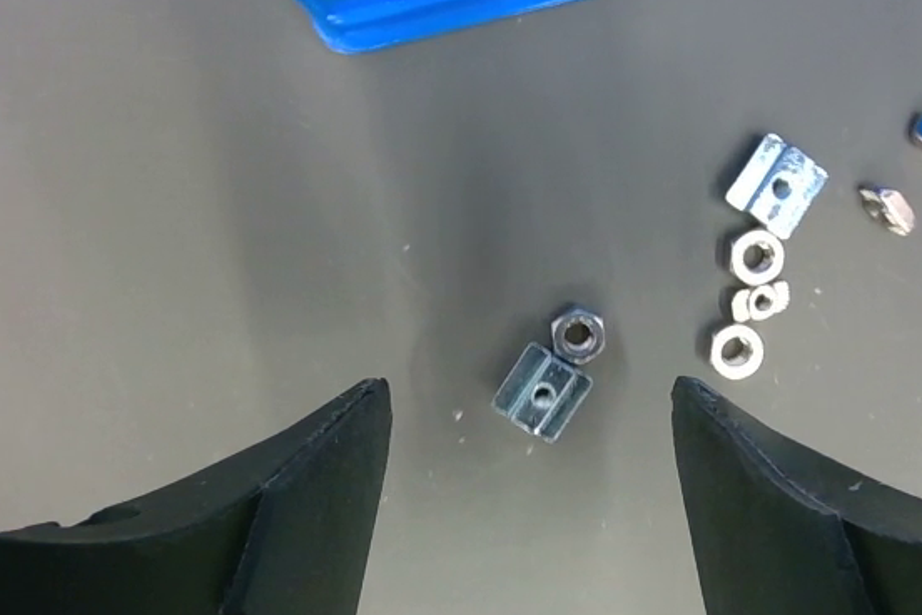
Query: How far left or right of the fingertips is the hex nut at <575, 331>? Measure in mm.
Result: right by 12
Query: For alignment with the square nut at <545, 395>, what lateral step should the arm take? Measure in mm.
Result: right by 4
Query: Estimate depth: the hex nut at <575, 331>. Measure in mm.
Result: 169
